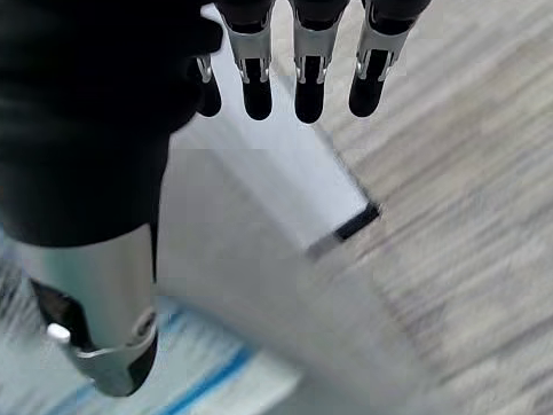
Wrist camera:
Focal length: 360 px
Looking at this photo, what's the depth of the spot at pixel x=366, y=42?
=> around 13.0 cm
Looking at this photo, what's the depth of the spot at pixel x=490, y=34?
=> around 102.1 cm
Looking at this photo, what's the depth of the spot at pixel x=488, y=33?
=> around 103.1 cm
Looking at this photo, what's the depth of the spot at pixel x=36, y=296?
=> around 7.8 cm
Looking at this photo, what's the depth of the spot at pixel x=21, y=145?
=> around 5.9 cm
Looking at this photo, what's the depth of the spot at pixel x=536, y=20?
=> around 95.3 cm
